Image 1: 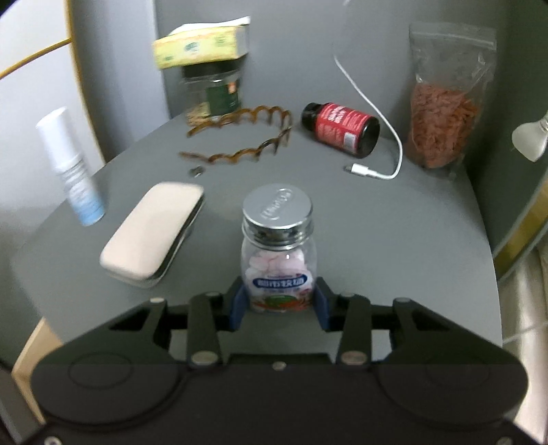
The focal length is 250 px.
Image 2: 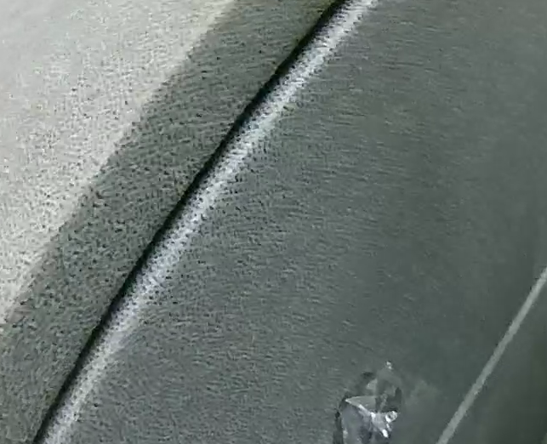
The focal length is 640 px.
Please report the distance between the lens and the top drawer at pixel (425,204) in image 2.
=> ~20.3 cm.
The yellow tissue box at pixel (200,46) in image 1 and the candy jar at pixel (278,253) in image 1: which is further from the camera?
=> The yellow tissue box.
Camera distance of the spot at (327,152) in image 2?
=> ~16.6 cm.
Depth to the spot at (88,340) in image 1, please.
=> ~5.0 cm.
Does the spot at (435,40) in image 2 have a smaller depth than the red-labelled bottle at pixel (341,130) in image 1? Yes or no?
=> Yes.
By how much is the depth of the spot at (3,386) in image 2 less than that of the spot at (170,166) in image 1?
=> 16.4 cm.
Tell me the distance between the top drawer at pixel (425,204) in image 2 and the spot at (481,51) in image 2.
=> ~5.3 cm.
